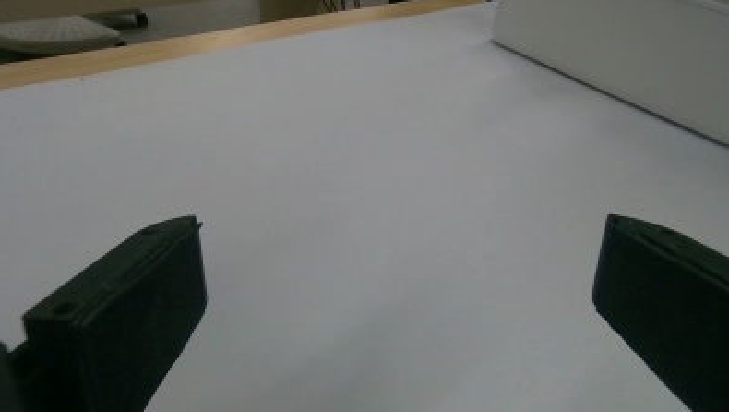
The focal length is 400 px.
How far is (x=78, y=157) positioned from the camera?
0.792ft

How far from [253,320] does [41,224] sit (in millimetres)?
127

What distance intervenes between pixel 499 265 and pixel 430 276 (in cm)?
4.0

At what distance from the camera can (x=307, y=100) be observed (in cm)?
32.2

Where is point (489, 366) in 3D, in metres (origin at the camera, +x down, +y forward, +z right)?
(0.069, 0.173, 0.054)

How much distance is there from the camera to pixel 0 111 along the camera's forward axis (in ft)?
0.88

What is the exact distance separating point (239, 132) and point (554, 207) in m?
0.22

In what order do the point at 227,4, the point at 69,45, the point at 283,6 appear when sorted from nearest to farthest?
1. the point at 69,45
2. the point at 283,6
3. the point at 227,4

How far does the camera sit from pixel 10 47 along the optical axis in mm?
1387

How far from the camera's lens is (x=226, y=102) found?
0.31m

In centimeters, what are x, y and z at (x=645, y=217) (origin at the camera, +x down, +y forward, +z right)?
(0.7, 26.0, 18.1)

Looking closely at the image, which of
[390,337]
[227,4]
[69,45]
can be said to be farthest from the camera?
[227,4]

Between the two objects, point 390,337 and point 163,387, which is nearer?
point 163,387

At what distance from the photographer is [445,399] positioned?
160mm

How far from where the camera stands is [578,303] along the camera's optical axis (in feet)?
0.67

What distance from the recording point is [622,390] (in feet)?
0.56

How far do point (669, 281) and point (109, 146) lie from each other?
0.943ft

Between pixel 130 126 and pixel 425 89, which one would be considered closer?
pixel 130 126

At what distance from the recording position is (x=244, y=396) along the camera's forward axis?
6.01 inches

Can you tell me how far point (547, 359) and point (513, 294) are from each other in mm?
34

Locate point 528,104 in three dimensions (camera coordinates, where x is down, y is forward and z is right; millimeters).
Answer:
(-91, 359, 147)

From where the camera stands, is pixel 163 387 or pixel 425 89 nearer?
pixel 163 387

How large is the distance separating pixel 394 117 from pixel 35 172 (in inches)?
9.38
